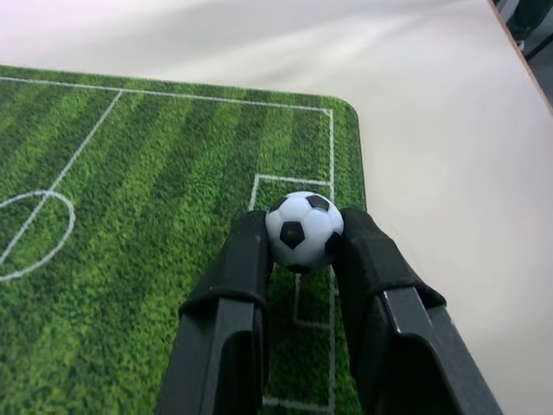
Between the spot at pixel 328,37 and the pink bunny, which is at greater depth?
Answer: Not visible
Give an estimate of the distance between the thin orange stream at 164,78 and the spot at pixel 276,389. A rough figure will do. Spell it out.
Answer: Can't see any thin orange stream
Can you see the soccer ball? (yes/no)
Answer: Yes
